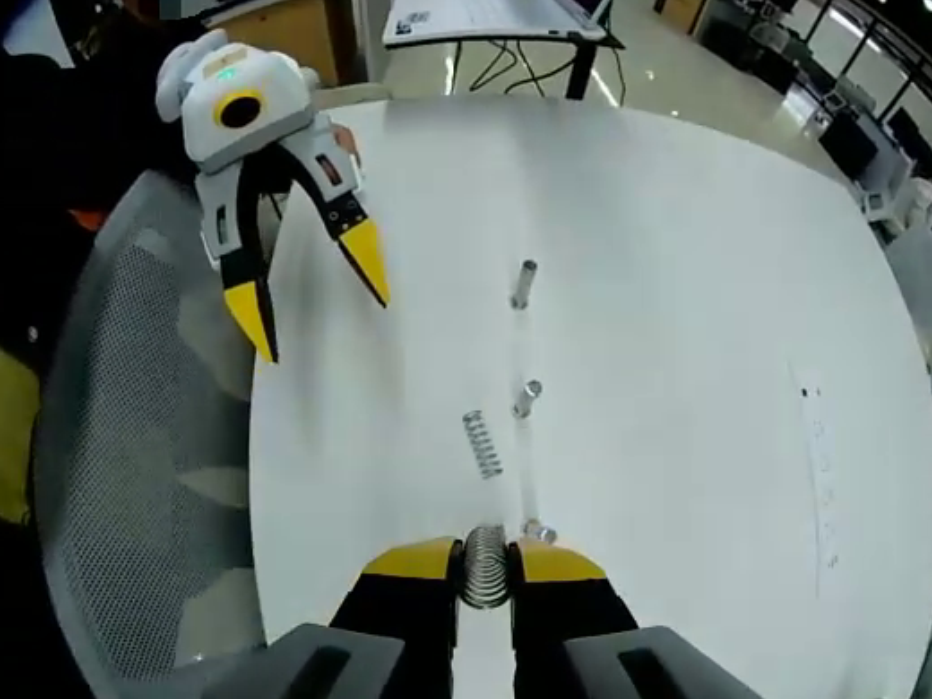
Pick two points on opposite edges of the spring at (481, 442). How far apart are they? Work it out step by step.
Real size ≈ 5.2 cm
Opposite edges: (471, 413), (493, 475)
Size in pixels = √((493 − 471)² + (475 − 413)²) = 66 px
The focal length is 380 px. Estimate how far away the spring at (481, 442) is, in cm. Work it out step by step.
Distance = focal length × real size ÷ size in pixels = 380 × 5.2 ÷ 66 = 29.9 cm
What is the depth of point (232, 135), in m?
0.144
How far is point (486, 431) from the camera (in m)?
0.295
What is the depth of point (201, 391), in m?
0.273
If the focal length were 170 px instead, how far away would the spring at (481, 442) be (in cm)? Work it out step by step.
Distance = focal length × real size ÷ size in pixels = 170 × 5.2 ÷ 66 = 13.4 cm
